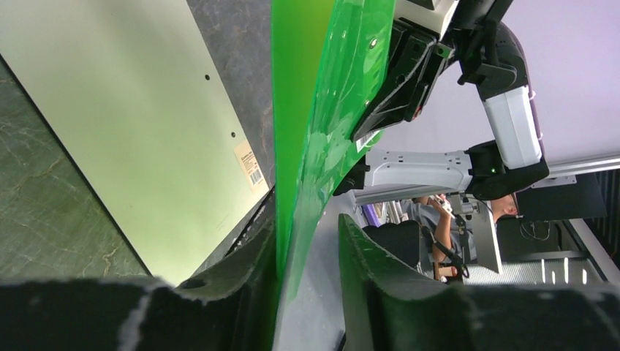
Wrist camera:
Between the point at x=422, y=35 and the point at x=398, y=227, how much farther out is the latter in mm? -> 621 mm
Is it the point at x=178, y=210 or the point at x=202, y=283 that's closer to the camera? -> the point at x=202, y=283
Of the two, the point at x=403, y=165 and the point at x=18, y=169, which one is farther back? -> the point at x=403, y=165
